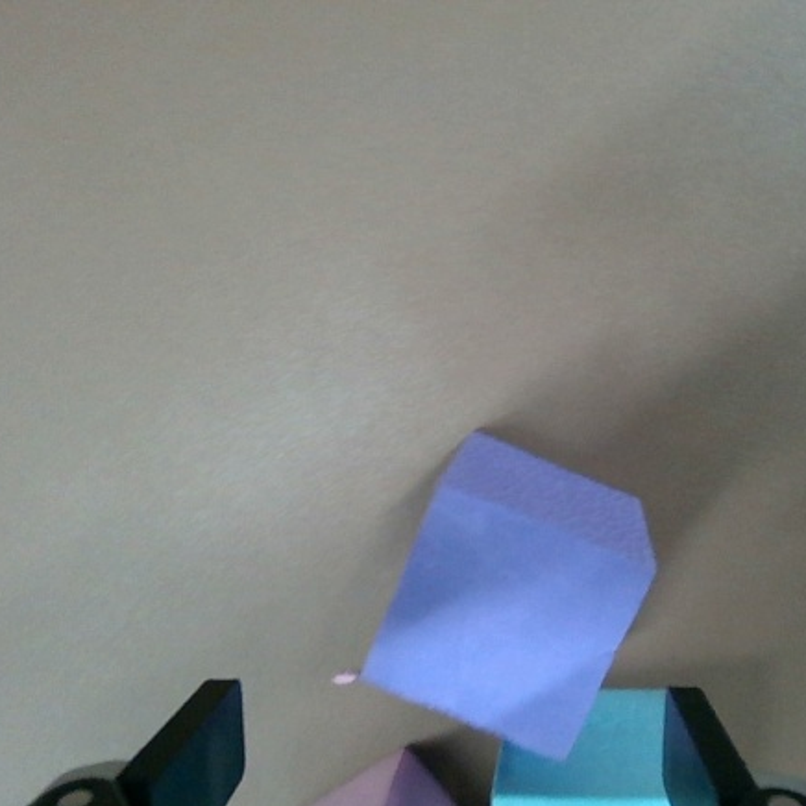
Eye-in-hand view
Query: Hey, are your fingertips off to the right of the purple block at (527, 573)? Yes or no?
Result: No
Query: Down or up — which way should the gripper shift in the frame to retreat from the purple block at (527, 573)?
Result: Down
